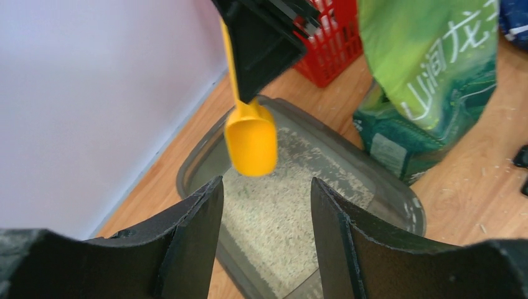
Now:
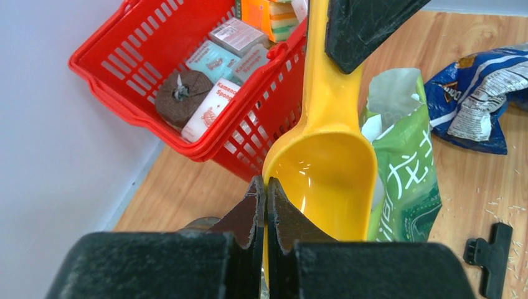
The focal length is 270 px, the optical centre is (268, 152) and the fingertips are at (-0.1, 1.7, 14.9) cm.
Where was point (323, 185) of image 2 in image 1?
out of view
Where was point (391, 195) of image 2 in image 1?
[445, 56]
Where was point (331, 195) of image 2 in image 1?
out of view
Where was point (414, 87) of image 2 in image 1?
out of view
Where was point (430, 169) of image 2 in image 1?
[490, 36]
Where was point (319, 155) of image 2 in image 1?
out of view
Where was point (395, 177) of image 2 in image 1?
[453, 38]
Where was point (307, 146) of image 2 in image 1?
out of view
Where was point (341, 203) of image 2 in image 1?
out of view
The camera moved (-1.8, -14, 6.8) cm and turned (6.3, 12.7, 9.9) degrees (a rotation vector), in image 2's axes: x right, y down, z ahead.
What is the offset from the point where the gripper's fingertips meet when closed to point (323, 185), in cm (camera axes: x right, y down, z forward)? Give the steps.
In image 1: out of view, so can't triangulate
Depth ≈ 15.3 cm
Right of the camera = (x - centre x) * depth / focal length = (323 - 268) * 15.3 / 270 = 3.1 cm
Down from the camera = (y - centre y) * depth / focal length = (185 - 152) * 15.3 / 270 = 1.9 cm
From the fingertips = (right, down, depth) - fingertips = (3.1, 1.9, 15.3) - (-0.1, 1.7, 14.9) = (3.2, 0.2, 0.4) cm
Between the fingers? maybe
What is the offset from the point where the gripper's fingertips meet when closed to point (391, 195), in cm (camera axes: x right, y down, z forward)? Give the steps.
In image 1: (445, 56)
Lens distortion: small
Corrected for the turn = (445, 56) rotated by (-6.3, -12.7, -9.9) degrees = (352, 76)
Parallax in y = 76 - 195 = -119 px
Pixels from centre = 76 - 152 = -76 px
Depth = (focal length * move down - pixels from centre * move ahead) / parallax = (270 * (-14) - (-76) * 6.8) / (-119) = (-3780 - (-516.8)) / (-119) = -3263.2 / (-119) = 27.4 cm
Right of the camera = (x - centre x) * depth / focal length = (391 - 268) * 27.4 / 270 = 12.5 cm
Down from the camera = (y - centre y) * depth / focal length = (195 - 152) * 27.4 / 270 = 4.4 cm
From the fingertips = (right, down, depth) - fingertips = (12.5, 4.4, 27.4) - (-0.1, 1.7, 14.9) = (12.6, 2.7, 12.5) cm
Between the fingers? no
